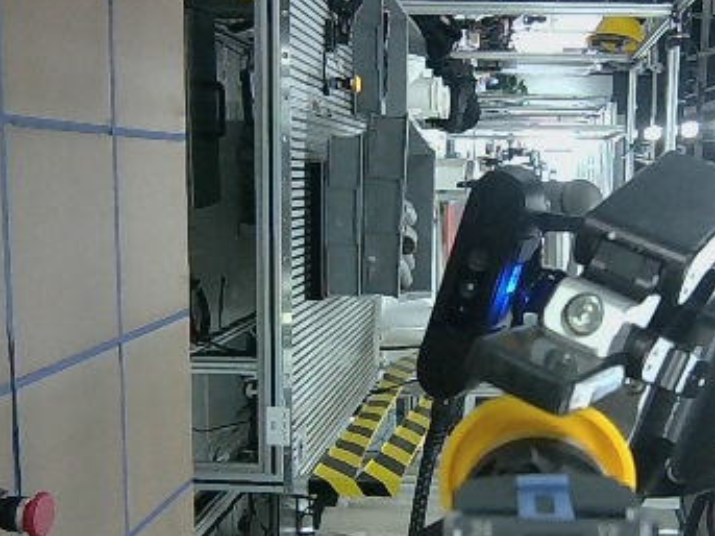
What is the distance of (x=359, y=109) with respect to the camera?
8.576 ft

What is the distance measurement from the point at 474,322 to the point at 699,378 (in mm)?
101

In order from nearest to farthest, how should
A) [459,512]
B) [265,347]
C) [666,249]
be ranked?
[459,512] < [666,249] < [265,347]

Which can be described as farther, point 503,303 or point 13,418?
point 13,418

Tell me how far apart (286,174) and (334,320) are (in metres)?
0.612

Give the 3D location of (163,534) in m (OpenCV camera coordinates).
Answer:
(-0.255, 0.354, 1.304)

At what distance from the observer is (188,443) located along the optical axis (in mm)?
1391

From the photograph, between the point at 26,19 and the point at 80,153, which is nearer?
the point at 26,19

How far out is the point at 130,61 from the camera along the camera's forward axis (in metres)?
1.175

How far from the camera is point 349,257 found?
226.2cm

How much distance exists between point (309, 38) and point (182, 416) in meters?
1.028

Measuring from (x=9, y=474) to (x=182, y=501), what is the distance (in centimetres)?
48.2

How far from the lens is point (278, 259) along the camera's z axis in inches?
76.83

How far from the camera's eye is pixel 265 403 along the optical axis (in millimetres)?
2011

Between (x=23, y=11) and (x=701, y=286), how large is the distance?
0.829m

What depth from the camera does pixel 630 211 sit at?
8.25 inches

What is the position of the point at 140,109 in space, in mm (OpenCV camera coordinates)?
(-257, -189, 1205)

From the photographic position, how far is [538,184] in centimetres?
34.6

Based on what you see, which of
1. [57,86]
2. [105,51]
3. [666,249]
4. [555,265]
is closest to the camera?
[666,249]

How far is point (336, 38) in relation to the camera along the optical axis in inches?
93.85

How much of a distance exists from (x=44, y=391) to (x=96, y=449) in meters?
0.144

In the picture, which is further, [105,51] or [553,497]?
[105,51]

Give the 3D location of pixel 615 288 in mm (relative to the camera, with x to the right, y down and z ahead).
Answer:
(54, 4, 199)
